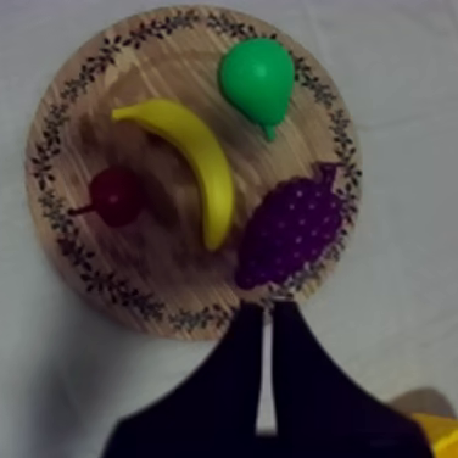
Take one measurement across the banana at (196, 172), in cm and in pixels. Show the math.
Physical size ≈ 12.5 cm
Opposite edges: (144, 101), (231, 220)
Size in pixels = sqrt((231 - 144)^2 + (220 - 101)^2) = 147 px
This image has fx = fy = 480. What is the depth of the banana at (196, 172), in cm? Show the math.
Distance = focal length * physical size / size in pixels = 480 * 12.5 / 147 = 40.8 cm
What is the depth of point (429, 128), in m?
0.496
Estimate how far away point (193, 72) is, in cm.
41.2
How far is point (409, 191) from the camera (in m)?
0.485
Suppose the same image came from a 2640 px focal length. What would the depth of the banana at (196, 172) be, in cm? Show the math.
Distance = focal length * physical size / size in pixels = 2640 * 12.5 / 147 = 224.5 cm
